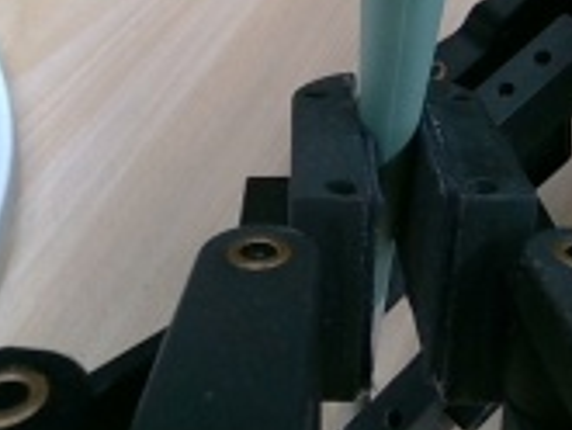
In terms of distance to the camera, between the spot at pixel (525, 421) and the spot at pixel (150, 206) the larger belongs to the spot at pixel (150, 206).
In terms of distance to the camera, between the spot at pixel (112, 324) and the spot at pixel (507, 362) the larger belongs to the spot at pixel (112, 324).
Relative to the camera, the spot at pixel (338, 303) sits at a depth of 3 inches.
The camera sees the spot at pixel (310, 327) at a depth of 3 inches.
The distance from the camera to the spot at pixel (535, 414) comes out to 3 inches.
